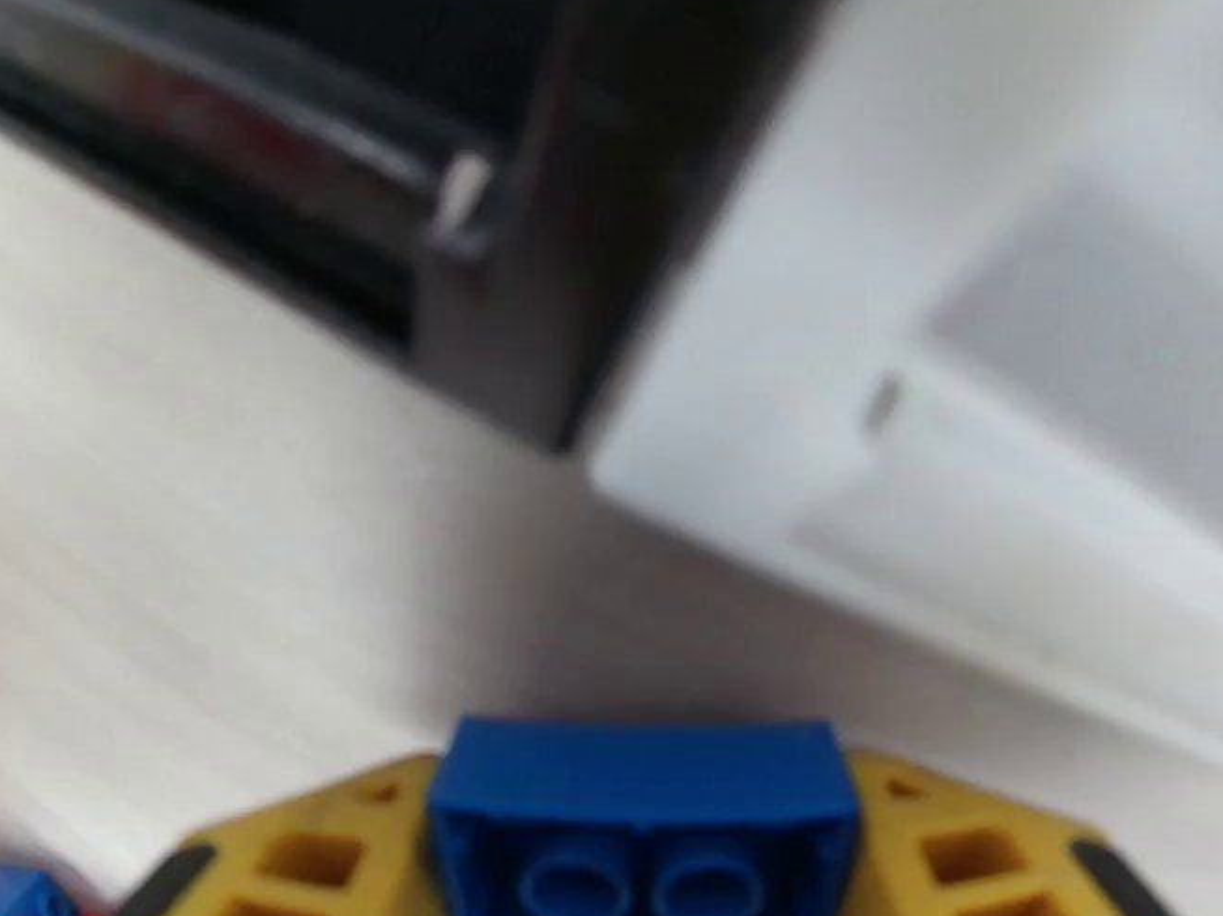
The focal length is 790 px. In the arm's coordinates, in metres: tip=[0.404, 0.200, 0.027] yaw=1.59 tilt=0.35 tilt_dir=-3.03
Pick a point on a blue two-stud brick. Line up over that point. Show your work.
Blue two-stud brick: at (640, 849)
Going straight down, the gripper lands at: (664, 795)
Error right in the image ≈ -0.003 m
Error up in the image ≈ -0.004 m
Image right, in the arm's axes = (cos(yaw), sin(yaw)) = (cos(1.59), sin(1.59)) = (-0.019, 1.000)
Image up, in the arm's axes = (-sin(yaw), cos(yaw)) = (-1.000, -0.019)
Move = error right * image right + error up * image up = -0.003 * (-0.019, 1.000) + (-0.004) * (-1.000, -0.019) = (0.004, -0.003) m
New position = tip + move = (0.404, 0.200) + (0.004, -0.003) = (0.408, 0.197) m
Length of the move = sqrt(0.004^2 + (-0.003)^2) = 0.005 m
Lined up before moving (within 0.02 m)? 0.005 < 0.02, so yes
